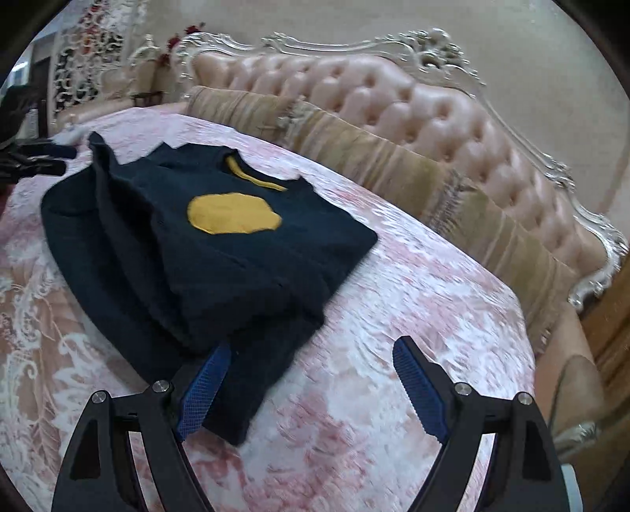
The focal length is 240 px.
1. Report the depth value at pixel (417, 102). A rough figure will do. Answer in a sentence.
Along the camera's viewing axis, pixel (417, 102) is 60 cm out.
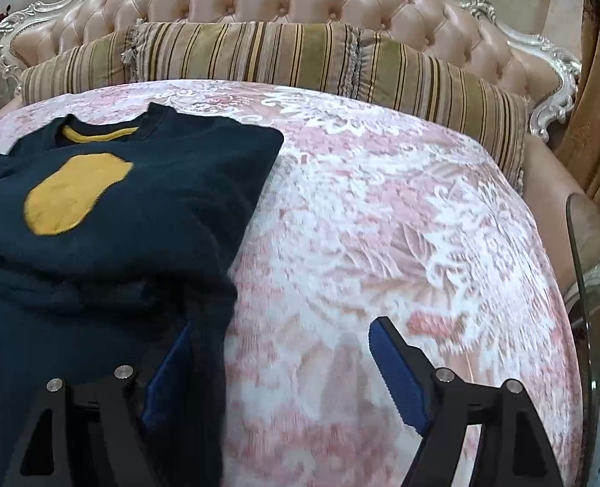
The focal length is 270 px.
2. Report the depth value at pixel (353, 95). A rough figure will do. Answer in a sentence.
Along the camera's viewing axis, pixel (353, 95) is 54 cm out.
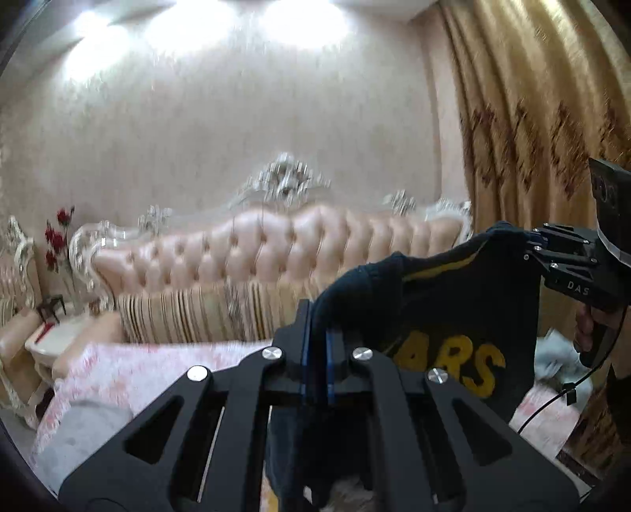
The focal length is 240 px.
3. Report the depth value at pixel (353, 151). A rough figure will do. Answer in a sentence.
Along the camera's viewing axis, pixel (353, 151) is 126 cm out.
